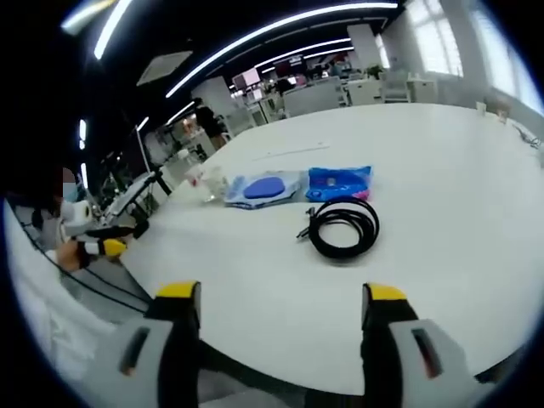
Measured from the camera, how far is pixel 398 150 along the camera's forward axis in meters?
0.385

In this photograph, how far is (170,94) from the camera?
3665mm

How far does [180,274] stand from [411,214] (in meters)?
0.454

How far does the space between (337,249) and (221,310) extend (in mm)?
195

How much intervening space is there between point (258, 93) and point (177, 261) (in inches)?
151.31

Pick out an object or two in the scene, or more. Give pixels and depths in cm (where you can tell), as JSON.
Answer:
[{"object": "pack", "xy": [339, 183], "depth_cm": 34.7}, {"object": "black cable", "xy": [343, 226]}]

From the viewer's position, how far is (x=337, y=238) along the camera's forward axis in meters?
0.262

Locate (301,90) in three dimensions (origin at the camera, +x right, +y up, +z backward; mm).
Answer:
(176, 954, -1229)

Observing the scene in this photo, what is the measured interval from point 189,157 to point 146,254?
13.13 inches

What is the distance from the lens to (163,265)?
1.182 ft

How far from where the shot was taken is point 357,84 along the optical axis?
225.2 centimetres

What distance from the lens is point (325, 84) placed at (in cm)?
111.8

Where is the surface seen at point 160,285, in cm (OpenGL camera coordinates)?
(-27.1, -17.8, -30.9)

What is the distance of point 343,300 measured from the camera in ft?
0.609

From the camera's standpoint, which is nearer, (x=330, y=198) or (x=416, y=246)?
(x=416, y=246)

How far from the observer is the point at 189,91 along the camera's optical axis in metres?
4.074

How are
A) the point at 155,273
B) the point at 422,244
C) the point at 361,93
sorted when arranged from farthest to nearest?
the point at 361,93, the point at 155,273, the point at 422,244
